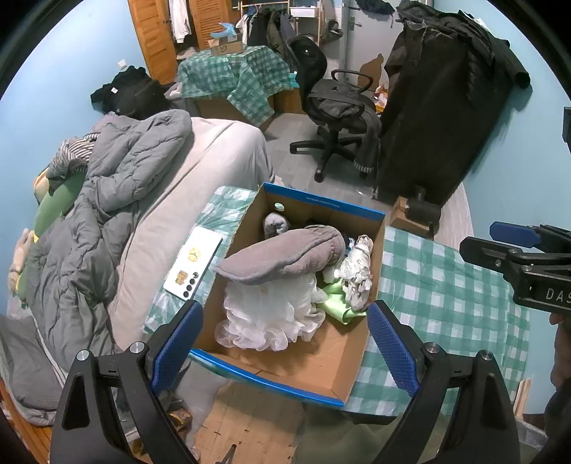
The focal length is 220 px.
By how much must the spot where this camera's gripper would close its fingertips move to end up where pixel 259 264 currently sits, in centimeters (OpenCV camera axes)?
(-2.7, -0.9, 11.3)

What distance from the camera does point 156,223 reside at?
31.27 inches

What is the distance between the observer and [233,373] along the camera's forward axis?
0.242 m

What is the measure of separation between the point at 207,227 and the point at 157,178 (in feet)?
1.940

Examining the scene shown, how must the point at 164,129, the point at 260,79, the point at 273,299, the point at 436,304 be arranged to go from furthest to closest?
the point at 260,79, the point at 164,129, the point at 436,304, the point at 273,299

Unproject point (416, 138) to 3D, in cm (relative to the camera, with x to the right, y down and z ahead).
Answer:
(63.9, -49.3, 82.8)

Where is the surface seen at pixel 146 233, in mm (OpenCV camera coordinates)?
(-566, -32, 775)

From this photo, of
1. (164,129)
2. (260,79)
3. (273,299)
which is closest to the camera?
(273,299)

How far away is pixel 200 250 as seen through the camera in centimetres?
44.2

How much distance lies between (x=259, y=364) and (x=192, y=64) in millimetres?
1825

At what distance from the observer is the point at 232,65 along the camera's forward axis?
3.606 ft

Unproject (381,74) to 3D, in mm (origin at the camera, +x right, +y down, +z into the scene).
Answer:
(1172, -2002, 1856)

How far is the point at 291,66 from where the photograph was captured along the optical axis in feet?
4.936

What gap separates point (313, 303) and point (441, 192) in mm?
1191

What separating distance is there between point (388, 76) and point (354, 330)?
5.176 ft

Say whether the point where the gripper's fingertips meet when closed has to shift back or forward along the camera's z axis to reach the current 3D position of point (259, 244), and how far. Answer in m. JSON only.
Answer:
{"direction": "forward", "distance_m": 0.171}

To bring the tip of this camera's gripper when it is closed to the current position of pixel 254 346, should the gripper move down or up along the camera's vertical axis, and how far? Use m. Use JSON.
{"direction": "down", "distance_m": 0.108}

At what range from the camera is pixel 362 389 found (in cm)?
30.5

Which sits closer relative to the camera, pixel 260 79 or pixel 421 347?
pixel 421 347

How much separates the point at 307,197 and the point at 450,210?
1.131 metres

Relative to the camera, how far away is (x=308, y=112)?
3.622ft

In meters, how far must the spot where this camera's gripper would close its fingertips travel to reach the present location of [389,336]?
0.067

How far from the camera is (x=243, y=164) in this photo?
1.032 metres

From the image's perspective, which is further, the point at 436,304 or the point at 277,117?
the point at 277,117

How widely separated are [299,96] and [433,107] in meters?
1.401

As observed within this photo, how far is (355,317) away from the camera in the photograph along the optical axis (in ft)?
1.137
